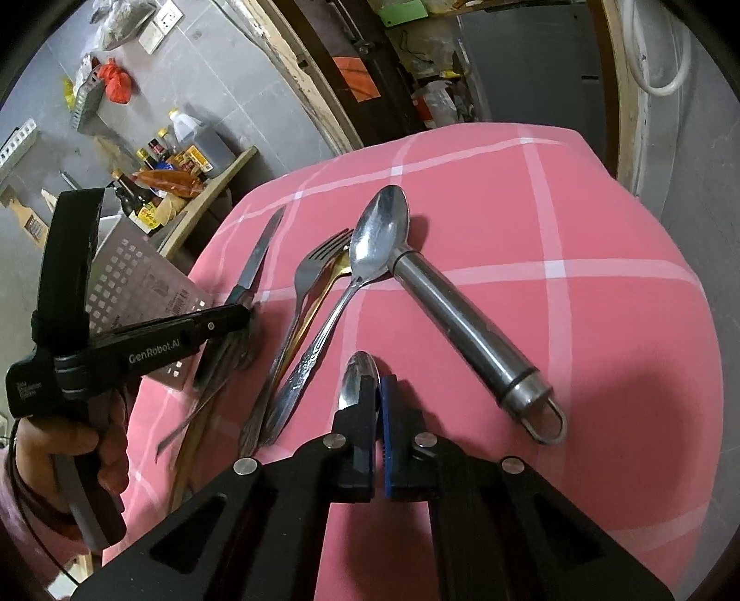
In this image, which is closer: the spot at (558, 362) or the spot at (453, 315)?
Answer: The spot at (558, 362)
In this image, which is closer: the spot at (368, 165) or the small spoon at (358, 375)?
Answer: The small spoon at (358, 375)
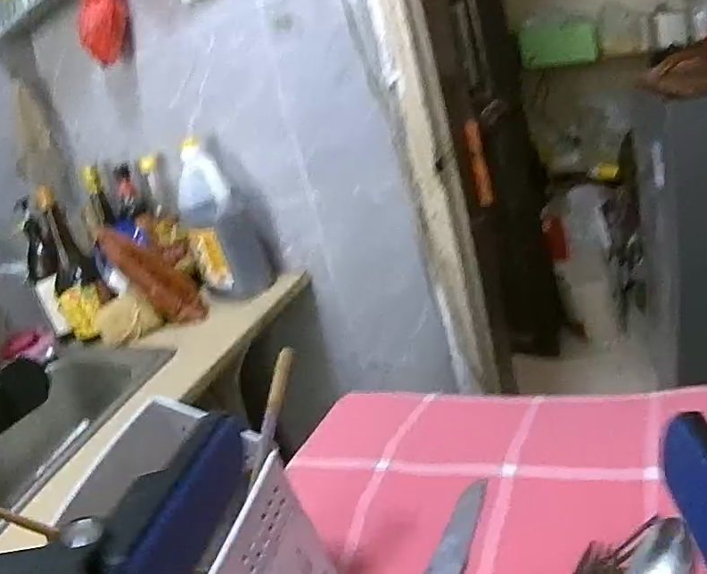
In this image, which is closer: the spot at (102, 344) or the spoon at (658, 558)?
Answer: The spoon at (658, 558)
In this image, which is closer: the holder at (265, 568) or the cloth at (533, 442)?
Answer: The holder
